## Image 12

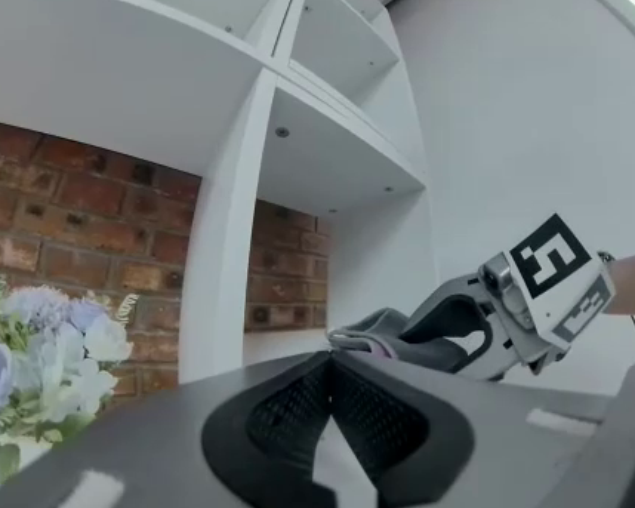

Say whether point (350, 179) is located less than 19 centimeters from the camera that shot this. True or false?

False.

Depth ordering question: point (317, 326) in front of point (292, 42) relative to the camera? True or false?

False.

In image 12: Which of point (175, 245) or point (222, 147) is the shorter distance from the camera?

Point (222, 147).

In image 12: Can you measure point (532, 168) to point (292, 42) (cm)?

Approx. 70.6 centimeters.

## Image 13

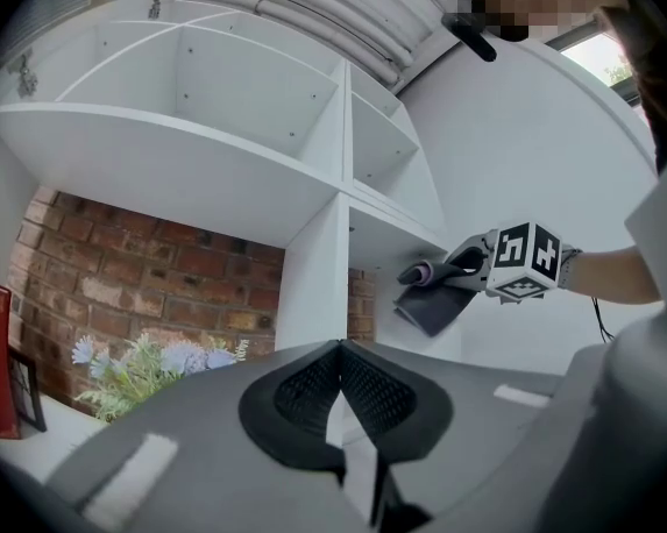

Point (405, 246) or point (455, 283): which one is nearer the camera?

Point (455, 283).

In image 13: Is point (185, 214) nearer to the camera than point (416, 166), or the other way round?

Point (185, 214).

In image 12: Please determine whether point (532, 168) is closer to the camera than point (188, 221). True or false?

False.

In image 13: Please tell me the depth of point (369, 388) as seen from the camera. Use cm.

Approx. 8.0 centimeters.

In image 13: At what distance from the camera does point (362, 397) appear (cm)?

Approx. 8.6 centimeters.

